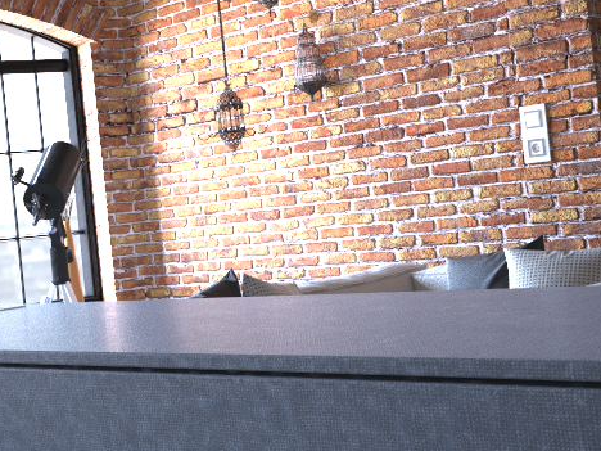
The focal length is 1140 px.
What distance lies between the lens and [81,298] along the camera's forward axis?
21.9 feet

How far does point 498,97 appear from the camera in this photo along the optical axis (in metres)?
5.32

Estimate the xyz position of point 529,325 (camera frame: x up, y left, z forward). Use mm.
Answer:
(-105, -239, 1235)

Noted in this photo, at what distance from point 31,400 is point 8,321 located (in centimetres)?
55

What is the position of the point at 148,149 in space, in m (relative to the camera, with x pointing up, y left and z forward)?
(0.46, 0.92, 6.84)

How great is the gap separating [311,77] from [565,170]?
140 centimetres

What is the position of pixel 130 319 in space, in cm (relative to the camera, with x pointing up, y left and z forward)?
(-15, 27, 179)

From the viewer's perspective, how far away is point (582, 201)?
16.7 feet

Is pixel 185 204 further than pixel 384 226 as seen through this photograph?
Yes

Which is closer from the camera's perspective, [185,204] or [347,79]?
[347,79]

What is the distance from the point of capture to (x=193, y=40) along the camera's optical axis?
6525 millimetres

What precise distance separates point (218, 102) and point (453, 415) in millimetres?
5025

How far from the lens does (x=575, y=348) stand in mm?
1038

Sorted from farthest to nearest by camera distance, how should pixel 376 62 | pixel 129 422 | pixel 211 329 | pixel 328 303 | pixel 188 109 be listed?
pixel 188 109 → pixel 376 62 → pixel 328 303 → pixel 211 329 → pixel 129 422

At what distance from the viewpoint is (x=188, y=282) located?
671 cm

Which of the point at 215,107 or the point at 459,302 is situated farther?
the point at 215,107

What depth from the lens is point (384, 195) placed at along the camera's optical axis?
5.77m

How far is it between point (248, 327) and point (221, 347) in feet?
0.66

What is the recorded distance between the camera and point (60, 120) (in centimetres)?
4361

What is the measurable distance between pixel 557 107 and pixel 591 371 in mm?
4310

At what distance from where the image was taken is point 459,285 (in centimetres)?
495

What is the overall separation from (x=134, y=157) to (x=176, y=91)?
53cm

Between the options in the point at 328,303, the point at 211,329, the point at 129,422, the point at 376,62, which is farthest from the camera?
the point at 376,62
